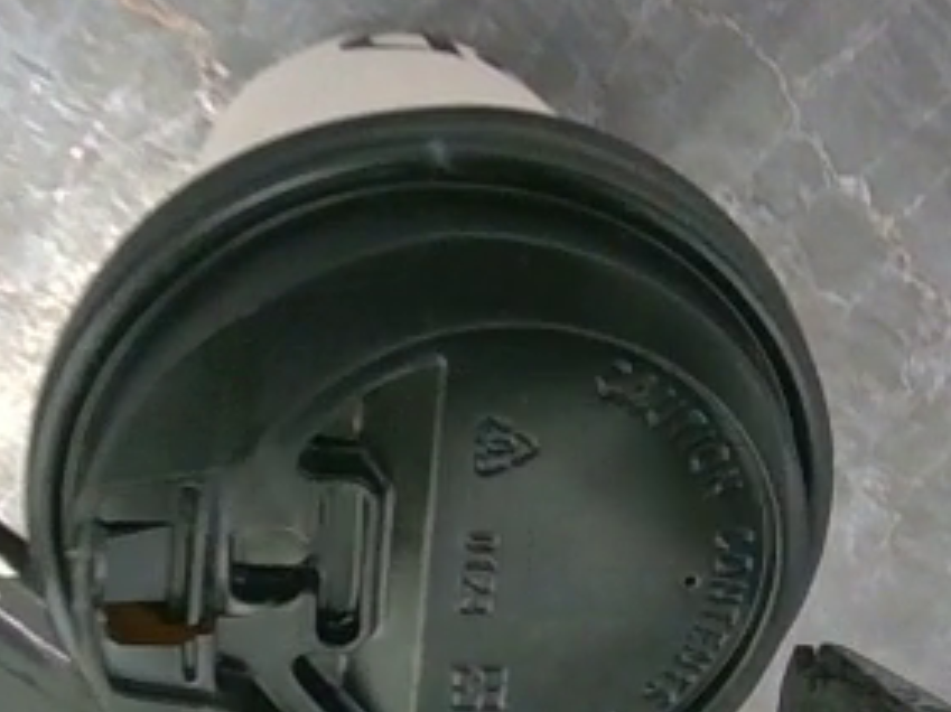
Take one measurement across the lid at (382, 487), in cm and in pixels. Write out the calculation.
True size: about 8.4 cm
Edge pixels: (34, 538), (822, 425)
Size in the image = sqrt((822 - 34)^2 + (538 - 425)^2) = 796 px
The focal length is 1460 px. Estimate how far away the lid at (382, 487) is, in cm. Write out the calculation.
Depth = focal length * true size / size in the image = 1460 * 8.4 / 796 = 15.4 cm
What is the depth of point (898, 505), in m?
0.29
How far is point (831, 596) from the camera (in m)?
0.30
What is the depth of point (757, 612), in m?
0.16
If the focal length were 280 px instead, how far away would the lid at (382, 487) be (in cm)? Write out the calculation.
Depth = focal length * true size / size in the image = 280 * 8.4 / 796 = 3.0 cm
